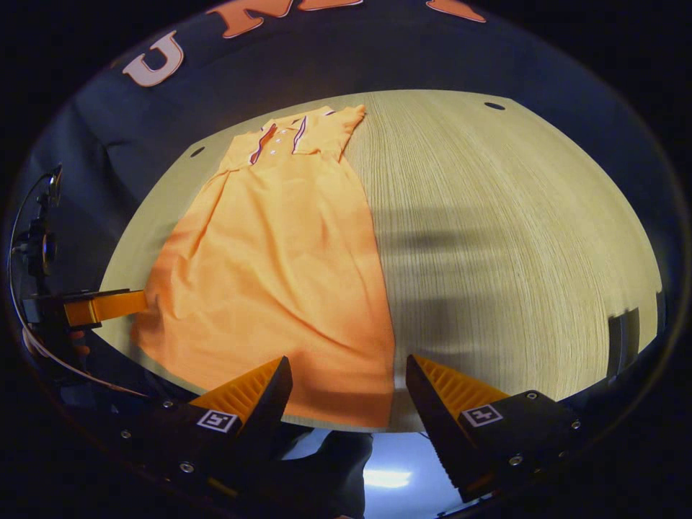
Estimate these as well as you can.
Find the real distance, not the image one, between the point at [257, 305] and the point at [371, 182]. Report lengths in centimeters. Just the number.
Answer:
19.6
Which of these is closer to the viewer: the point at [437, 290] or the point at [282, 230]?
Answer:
point at [437, 290]
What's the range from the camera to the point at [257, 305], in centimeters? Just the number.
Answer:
19.3
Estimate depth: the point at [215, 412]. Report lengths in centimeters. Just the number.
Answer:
6.3
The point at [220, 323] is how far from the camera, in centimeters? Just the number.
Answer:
19.0
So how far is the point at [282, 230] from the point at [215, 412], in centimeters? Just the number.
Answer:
20.5
